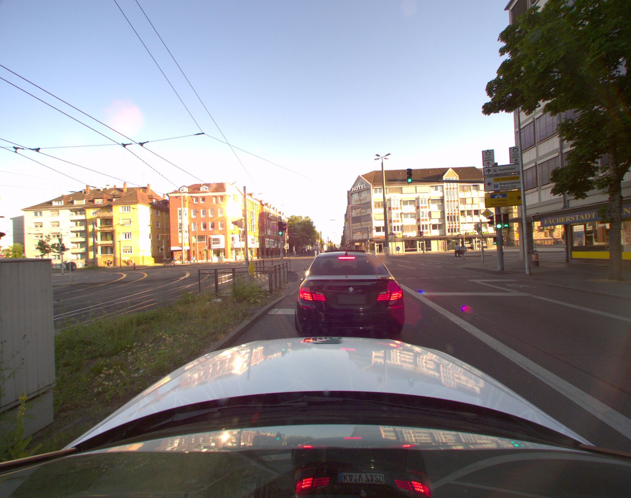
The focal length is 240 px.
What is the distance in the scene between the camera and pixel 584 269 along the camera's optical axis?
11215 millimetres

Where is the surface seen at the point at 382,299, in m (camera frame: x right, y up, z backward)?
(0.90, -0.75, -3.42)

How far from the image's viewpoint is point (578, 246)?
543 inches

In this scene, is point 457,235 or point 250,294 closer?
point 250,294

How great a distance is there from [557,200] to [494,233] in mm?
47838

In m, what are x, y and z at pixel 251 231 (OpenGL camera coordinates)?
(-18.65, 4.35, -64.26)

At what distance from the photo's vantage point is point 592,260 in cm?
1304

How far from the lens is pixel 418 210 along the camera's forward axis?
185 feet

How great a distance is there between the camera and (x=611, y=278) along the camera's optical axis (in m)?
8.31

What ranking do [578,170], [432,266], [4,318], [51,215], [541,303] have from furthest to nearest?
[51,215]
[432,266]
[578,170]
[541,303]
[4,318]

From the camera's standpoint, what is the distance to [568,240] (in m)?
14.3

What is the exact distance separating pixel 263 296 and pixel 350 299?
4814 millimetres

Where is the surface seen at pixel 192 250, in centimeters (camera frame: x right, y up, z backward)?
(-3132, -72, -5785)

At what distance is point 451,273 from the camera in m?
12.8

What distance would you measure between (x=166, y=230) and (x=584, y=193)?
3097 inches

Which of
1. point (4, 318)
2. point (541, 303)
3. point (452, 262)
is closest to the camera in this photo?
point (4, 318)

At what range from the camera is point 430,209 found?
2218 inches

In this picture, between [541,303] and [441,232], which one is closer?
[541,303]

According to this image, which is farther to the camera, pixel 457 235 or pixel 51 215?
pixel 51 215

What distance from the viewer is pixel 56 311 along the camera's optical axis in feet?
6.61

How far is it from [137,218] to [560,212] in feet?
236

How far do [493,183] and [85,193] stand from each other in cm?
8997

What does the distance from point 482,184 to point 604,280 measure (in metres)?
7.08
